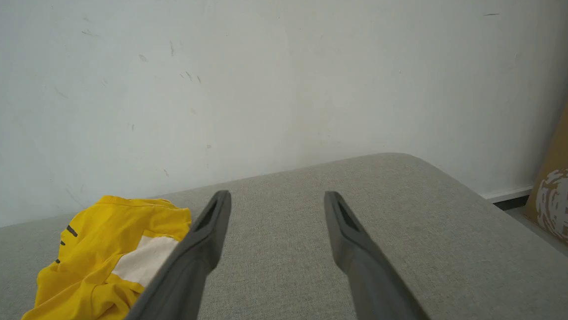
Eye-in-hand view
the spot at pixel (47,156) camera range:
0.55 m
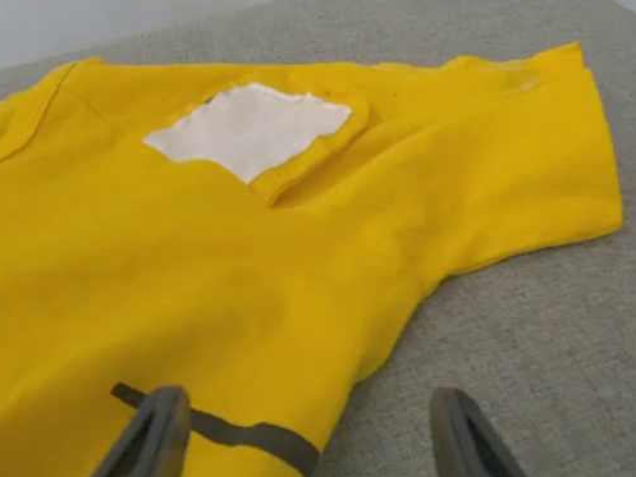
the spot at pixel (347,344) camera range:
0.16 m
